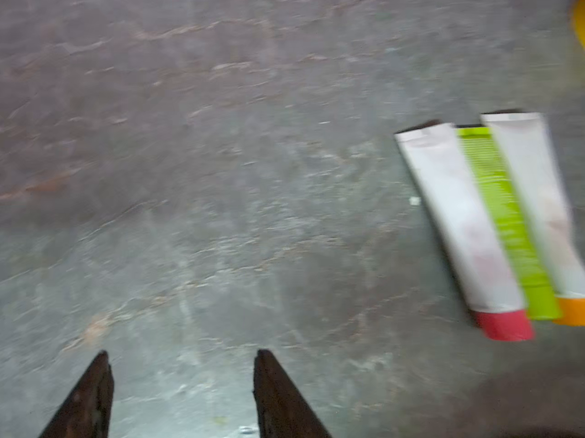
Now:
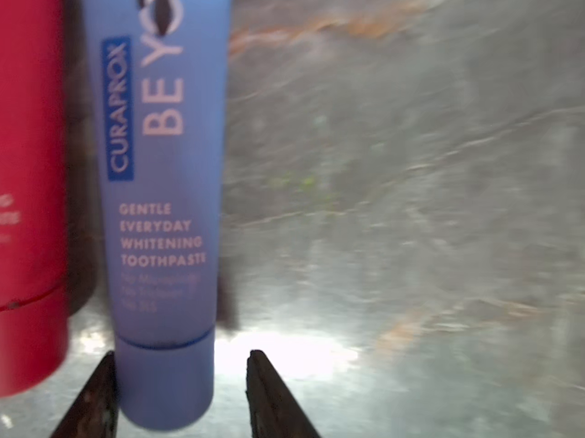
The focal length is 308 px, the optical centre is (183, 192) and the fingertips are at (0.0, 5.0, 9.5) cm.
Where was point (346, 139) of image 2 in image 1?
[45, 232]
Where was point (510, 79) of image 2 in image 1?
[115, 195]
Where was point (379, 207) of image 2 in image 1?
[68, 260]
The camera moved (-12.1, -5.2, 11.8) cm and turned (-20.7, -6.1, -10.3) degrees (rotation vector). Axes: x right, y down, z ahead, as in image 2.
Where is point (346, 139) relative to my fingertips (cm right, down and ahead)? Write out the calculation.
Match in image 1: (45, 232)
Lens distortion: small
Without the rotation = (45, 232) rotated by (20.7, 6.1, 10.3) degrees = (84, 98)
Parallax in x = 84 - 346 = -262 px
Pixels from centre = 84 - 183 = -99 px
Depth = (focal length × move right - pixels from centre × move ahead) / parallax = (308 × (-12.1) - (-99) × 11.8) / (-262) = (-3726.8 - (-1168.2)) / (-262) = -2558.6 / (-262) = 9.8 cm
Right of the camera = (x - centre x) × depth / focal length = (346 - 183) × 9.8 / 308 = 5.2 cm
Down from the camera = (y - centre y) × depth / focal length = (139 - 192) × 9.8 / 308 = -1.7 cm
Offset = (right, down, depth) - fingertips = (5.2, -1.7, 9.8) - (0.0, 5.0, 9.5) = (5.2, -6.7, 0.3) cm
If I closed now, would that point be between the fingertips? no
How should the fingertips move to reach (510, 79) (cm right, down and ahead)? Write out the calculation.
Match in image 1: (115, 195)
Lens distortion: small
Without the rotation = (115, 195) rotated by (20.7, 6.1, 10.3) degrees = (156, 70)
Parallax in x = 156 - 510 = -354 px
Pixels from centre = 156 - 183 = -27 px
Depth = (focal length × move right - pixels from centre × move ahead) / parallax = (308 × (-12.1) - (-27) × 11.8) / (-354) = (-3726.8 - (-318.6)) / (-354) = -3408.2 / (-354) = 9.6 cm
Right of the camera ≈ 10.3 cm
Down from the camera ≈ -3.3 cm
Offset = (right, down, depth) - fingertips = (10.3, -3.3, 9.6) - (0.0, 5.0, 9.5) = (10.3, -8.3, 0.1) cm
If I closed now, would that point be between the fingertips? no
